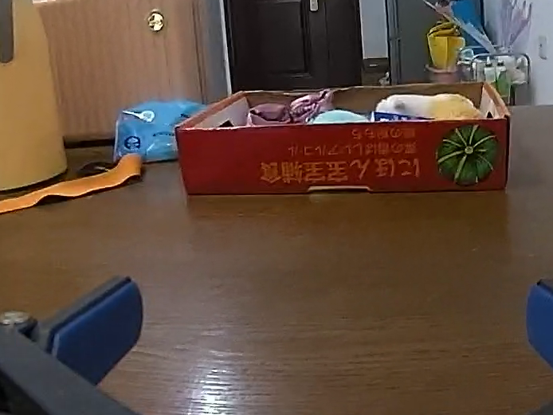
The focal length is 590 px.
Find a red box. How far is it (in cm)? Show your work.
Location: (225, 157)
Opposite edges: (178, 142), (508, 136)
Size in pixels = sqrt((508 - 178)**2 + (142 - 136)**2) = 330 px
Real size ~ 31.9 cm
Depth = focal length * real size / size in pixels = 590 * 31.9 / 330 = 57.0 cm
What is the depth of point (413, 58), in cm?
336.1
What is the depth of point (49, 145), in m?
0.679
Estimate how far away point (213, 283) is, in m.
0.400
